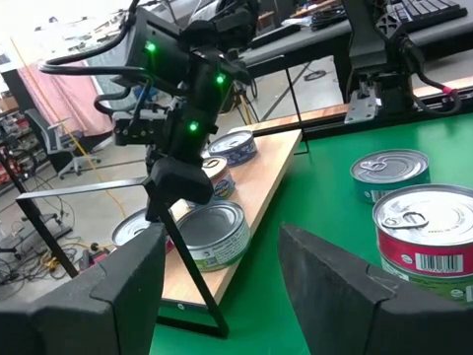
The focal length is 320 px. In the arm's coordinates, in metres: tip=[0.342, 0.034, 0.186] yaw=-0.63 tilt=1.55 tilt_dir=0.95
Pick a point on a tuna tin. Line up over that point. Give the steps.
Tuna tin: at (472, 287)
Spot straight below the gripper: below the image
Error right in the image ≈ 0.152 m
Error up in the image ≈ 0.099 m
Image right, in the arm's axes = (cos(yaw), sin(yaw)) = (cos(-0.63), sin(-0.63)) = (0.808, -0.589)
Image up, in the arm's axes = (-sin(yaw), cos(yaw)) = (0.589, 0.808)
Move = error right * image right + error up * image up = 0.152 * (0.808, -0.589) + 0.099 * (0.589, 0.808) = (0.181, -0.010) m
New position = tip + move = (0.342, 0.034) + (0.181, -0.010) = (0.523, 0.024) m
Length of the move = sqrt(0.181^2 + (-0.010)^2) = 0.181 m
Lined up to begin with (within 0.02 m)? 0.181 >= 0.02, so no
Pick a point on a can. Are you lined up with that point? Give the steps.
Can: at (438, 220)
Spot straight below the gripper: below the image
Error right in the image ≈ 0.153 m
Error up in the image ≈ 0.131 m
Image right, in the arm's axes = (cos(yaw), sin(yaw)) = (cos(-0.63), sin(-0.63)) = (0.808, -0.589)
Image up, in the arm's axes = (-sin(yaw), cos(yaw)) = (0.589, 0.808)
Move = error right * image right + error up * image up = 0.153 * (0.808, -0.589) + 0.131 * (0.589, 0.808) = (0.201, 0.016) m
New position = tip + move = (0.342, 0.034) + (0.201, 0.016) = (0.543, 0.050) m
Length of the move = sqrt(0.201^2 + 0.016^2) = 0.202 m
Lined up (within 0.02 m)? 0.202 >= 0.02, so no
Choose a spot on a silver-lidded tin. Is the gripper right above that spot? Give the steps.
Silver-lidded tin: at (214, 226)
Spot straight below the gripper: below the image
Error right in the image ≈ -0.029 m
Error up in the image ≈ 0.211 m
Image right, in the arm's axes = (cos(yaw), sin(yaw)) = (cos(-0.63), sin(-0.63)) = (0.808, -0.589)
Image up, in the arm's axes = (-sin(yaw), cos(yaw)) = (0.589, 0.808)
Move = error right * image right + error up * image up = -0.029 * (0.808, -0.589) + 0.211 * (0.589, 0.808) = (0.101, 0.188) m
New position = tip + move = (0.342, 0.034) + (0.101, 0.188) = (0.443, 0.222) m
Length of the move = sqrt(0.101^2 + 0.188^2) = 0.213 m
Lined up (within 0.02 m)? 0.213 >= 0.02, so no
